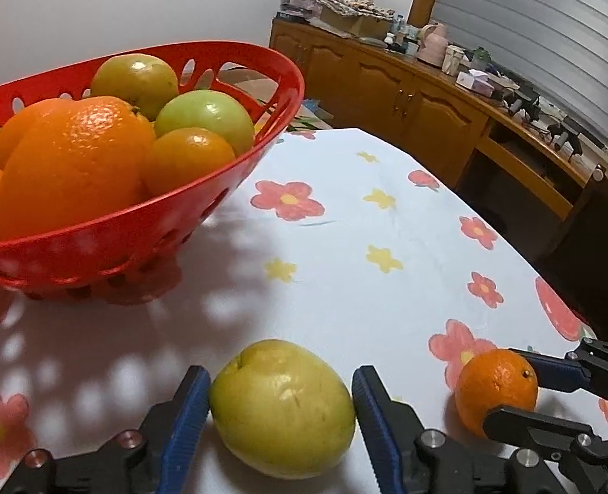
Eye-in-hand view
<question>How far does the camera sit from pixel (218, 189) in metres?</question>
<answer>I'd estimate 0.11 metres.</answer>
<question>How far does the camera sit from pixel (484, 68) in metres?</question>
<answer>I'd estimate 1.28 metres.</answer>
<question>How far does the camera sit from pixel (325, 476) in metres?</question>
<answer>I'd estimate 0.12 metres.</answer>
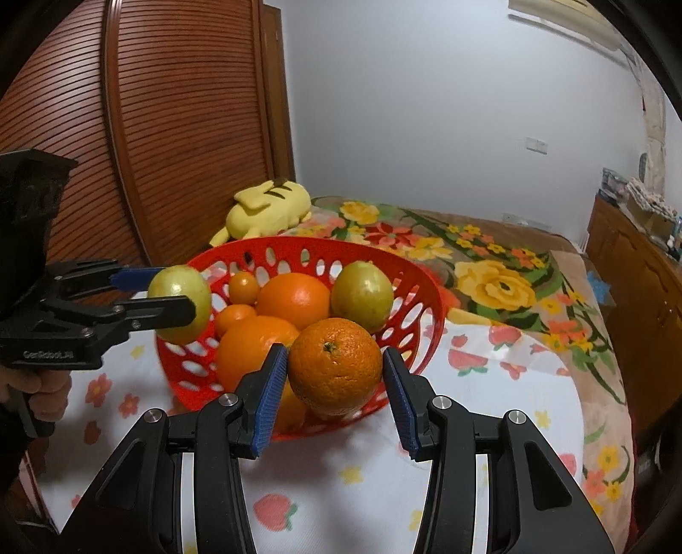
<question>How far does the camera sit from pixel (271, 393) in metres?</question>
<answer>I'd estimate 0.09 metres.</answer>
<question>How far does the camera sit from pixel (204, 344) in metres?</question>
<answer>I'd estimate 0.23 metres.</answer>
<question>How far does the camera sit from pixel (364, 297) in metres?</question>
<answer>I'd estimate 0.22 metres.</answer>
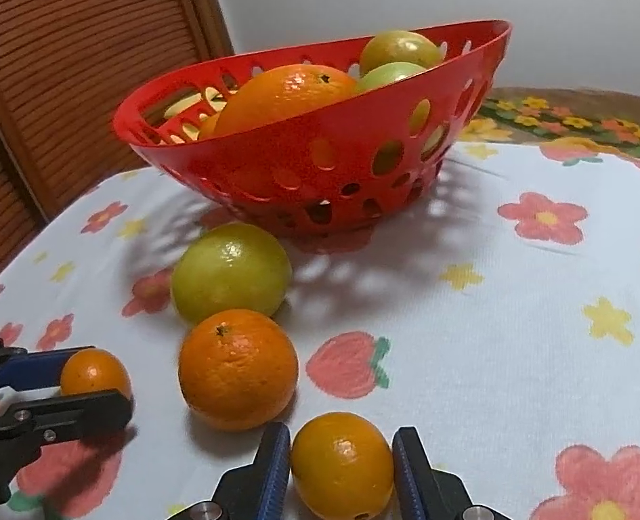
<question>How far does the camera sit from pixel (82, 405) in metres?</question>
<answer>I'd estimate 0.14 metres.</answer>
<question>How far does the camera sit from pixel (280, 101) in metres?</question>
<answer>I'd estimate 0.19 metres.</answer>
<question>How far does the camera sit from pixel (424, 483) in metres?</question>
<answer>I'd estimate 0.08 metres.</answer>
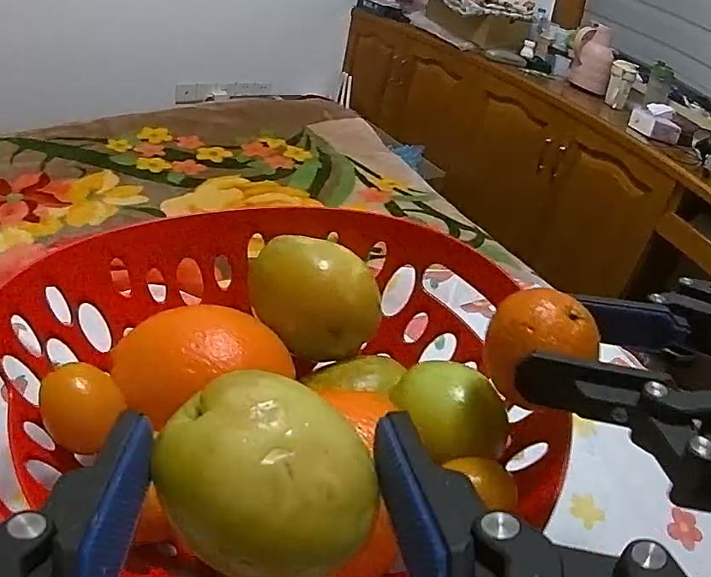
<question>How far does the camera sit from pixel (590, 165) in metres?</question>
<answer>I'd estimate 1.36 metres.</answer>
<question>How far does the camera sit from pixel (680, 150) in metres?</question>
<answer>I'd estimate 1.30 metres.</answer>
<question>How far does the camera sit from pixel (223, 409) in metres?</question>
<answer>I'd estimate 0.11 metres.</answer>
